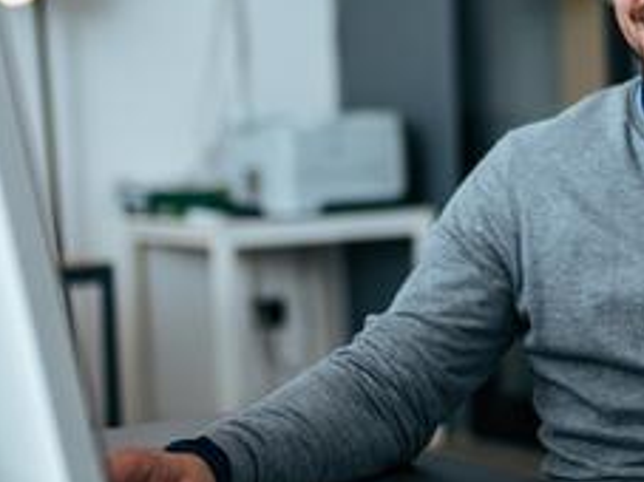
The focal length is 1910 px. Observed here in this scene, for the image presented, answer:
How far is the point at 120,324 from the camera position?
17.0 ft

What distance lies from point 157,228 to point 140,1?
68cm

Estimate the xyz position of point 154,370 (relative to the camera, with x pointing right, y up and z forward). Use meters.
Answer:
(-0.46, -0.35, 5.32)

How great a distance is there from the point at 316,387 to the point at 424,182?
12.7 feet

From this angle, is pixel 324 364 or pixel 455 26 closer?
pixel 324 364

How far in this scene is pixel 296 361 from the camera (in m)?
5.52

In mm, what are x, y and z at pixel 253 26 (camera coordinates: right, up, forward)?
(-190, 605, 5450)

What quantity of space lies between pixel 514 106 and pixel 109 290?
1.24m

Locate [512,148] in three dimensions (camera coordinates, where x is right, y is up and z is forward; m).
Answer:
(0.18, 0.09, 1.82)

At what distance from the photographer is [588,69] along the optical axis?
484 centimetres

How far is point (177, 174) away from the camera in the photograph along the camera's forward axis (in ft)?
17.6

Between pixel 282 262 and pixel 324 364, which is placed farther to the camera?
pixel 282 262

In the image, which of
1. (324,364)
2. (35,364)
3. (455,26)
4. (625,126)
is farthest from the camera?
(455,26)

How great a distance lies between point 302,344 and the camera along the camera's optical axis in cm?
554

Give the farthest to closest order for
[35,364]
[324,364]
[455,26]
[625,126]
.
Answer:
1. [455,26]
2. [625,126]
3. [324,364]
4. [35,364]

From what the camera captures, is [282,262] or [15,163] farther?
[282,262]

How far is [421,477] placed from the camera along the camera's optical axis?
1.45 metres

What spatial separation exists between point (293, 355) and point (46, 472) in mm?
4770

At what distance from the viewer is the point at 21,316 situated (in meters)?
0.75

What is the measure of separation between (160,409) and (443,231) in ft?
11.7

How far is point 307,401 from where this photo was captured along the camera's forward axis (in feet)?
4.79

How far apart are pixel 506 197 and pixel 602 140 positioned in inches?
4.5

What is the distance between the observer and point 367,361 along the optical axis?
157 cm
